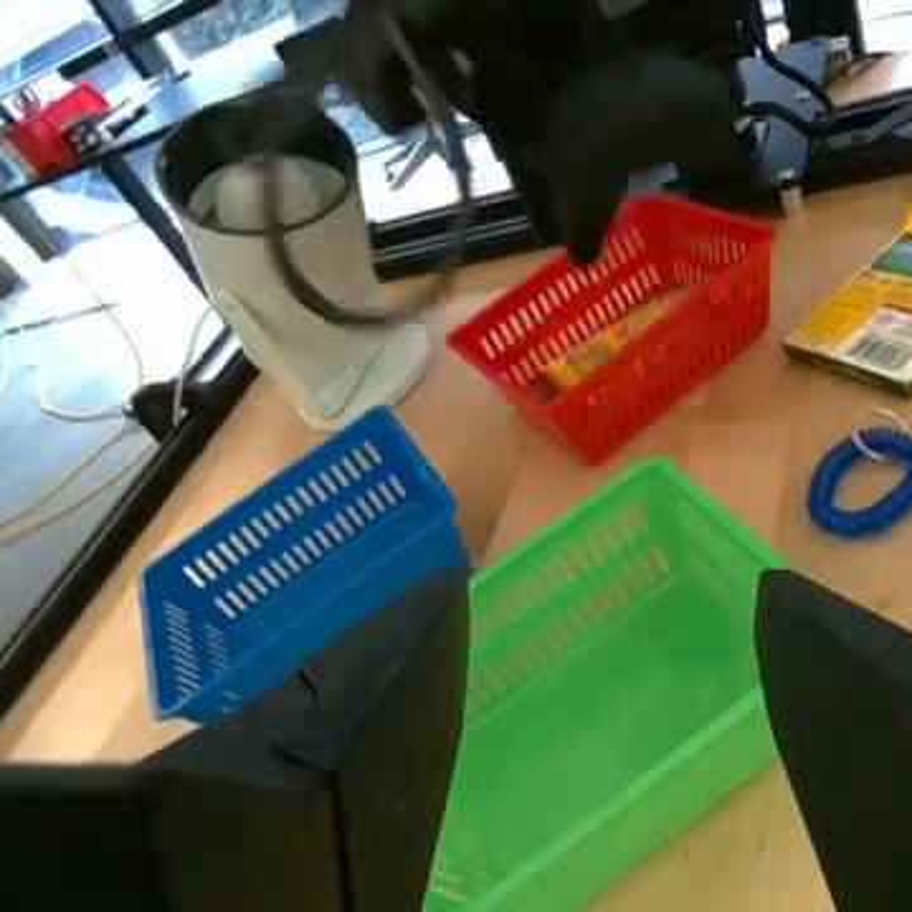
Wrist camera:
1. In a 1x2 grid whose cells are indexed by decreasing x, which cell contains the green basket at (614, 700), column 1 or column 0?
column 0
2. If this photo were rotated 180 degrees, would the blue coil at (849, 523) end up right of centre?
no
